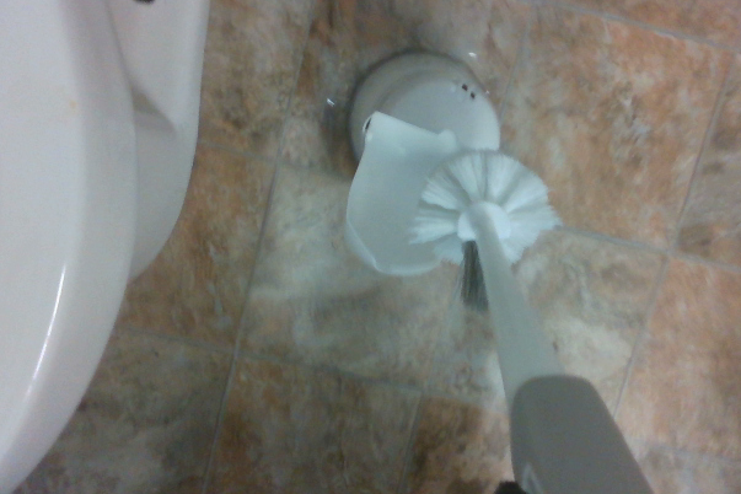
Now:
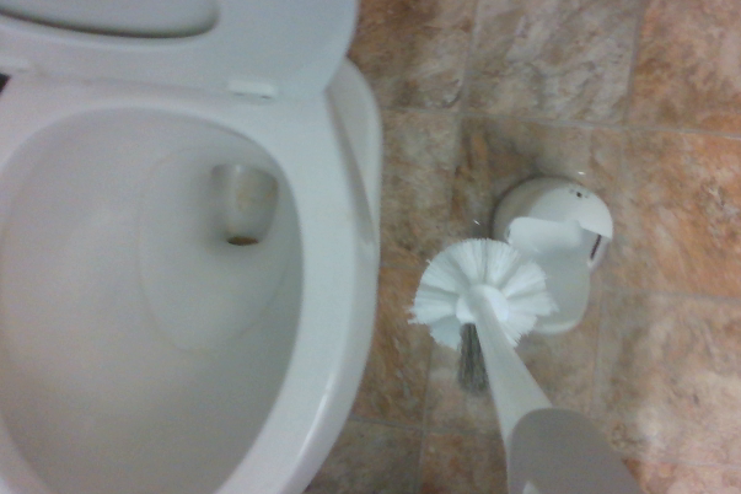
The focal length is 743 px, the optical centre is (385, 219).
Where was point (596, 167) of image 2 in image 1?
[492, 49]
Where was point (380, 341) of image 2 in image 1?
[188, 241]
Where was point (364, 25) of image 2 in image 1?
out of view
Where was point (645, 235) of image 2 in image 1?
[537, 145]
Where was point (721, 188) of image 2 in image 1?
[636, 98]
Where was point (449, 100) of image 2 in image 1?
out of view
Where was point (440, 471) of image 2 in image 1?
[250, 402]
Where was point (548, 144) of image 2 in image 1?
[436, 9]
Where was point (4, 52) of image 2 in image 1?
out of view
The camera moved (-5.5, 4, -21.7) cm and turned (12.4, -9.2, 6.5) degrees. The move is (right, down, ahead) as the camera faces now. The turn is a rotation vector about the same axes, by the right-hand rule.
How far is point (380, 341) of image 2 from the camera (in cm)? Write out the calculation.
In image 1: (188, 241)
Lens distortion: small
With the camera's turn undone = (188, 241) rotated by (-12.4, 9.2, -6.5) degrees = (320, 418)
Disparity in y = 418 - 341 = 77 px
Pixels from centre = 418 - 219 = 199 px
Depth = (focal length · move down - pixels from centre · move ahead) / disparity = (743 · 4 - 199 · (-21.7)) / 77 = (2972 - (-4318.3)) / 77 = 7290.3 / 77 = 94.7 cm
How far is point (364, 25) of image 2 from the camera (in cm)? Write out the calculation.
In image 1: out of view, so can't triangulate
Depth by eye ≈ 95.3 cm
